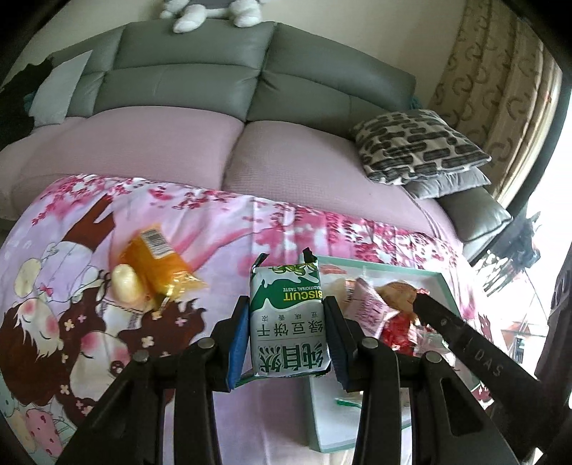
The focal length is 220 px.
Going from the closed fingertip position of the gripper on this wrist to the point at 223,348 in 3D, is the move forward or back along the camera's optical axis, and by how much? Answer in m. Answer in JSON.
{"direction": "back", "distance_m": 0.055}

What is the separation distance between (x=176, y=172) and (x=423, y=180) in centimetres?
66.7

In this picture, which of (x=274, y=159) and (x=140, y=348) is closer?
(x=140, y=348)

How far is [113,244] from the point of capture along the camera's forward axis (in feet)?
0.730

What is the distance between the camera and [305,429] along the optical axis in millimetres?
160

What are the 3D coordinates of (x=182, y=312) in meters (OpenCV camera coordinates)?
(-0.111, 0.071, 0.210)

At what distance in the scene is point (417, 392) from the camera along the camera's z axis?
2.23 inches

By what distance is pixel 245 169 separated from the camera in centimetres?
46.4

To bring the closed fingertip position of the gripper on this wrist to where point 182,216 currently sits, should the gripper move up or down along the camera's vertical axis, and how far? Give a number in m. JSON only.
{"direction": "up", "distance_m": 0.079}

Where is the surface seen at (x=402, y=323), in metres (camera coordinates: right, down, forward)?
(0.130, 0.086, 0.210)

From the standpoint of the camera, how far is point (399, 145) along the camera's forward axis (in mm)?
527

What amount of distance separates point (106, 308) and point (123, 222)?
0.128 meters

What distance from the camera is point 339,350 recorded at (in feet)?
0.261

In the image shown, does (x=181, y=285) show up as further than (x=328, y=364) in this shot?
Yes

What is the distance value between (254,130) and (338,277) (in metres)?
0.654

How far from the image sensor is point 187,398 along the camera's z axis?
49 mm

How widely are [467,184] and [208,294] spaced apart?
850 millimetres

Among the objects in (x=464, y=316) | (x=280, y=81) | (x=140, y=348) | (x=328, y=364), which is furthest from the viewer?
(x=280, y=81)

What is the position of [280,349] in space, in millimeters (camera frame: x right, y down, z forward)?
(-2, 49, 98)

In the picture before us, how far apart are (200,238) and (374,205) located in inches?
15.39

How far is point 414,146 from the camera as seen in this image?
50.4cm

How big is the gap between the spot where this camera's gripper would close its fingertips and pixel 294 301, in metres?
0.022

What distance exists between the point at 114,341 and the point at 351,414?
0.857 ft

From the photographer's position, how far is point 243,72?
0.694 m

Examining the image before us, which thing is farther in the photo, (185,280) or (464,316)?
(464,316)

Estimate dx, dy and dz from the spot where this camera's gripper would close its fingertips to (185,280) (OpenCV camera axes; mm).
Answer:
(-101, 0, 75)

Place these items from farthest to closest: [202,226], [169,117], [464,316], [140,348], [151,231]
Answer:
1. [169,117]
2. [464,316]
3. [202,226]
4. [151,231]
5. [140,348]
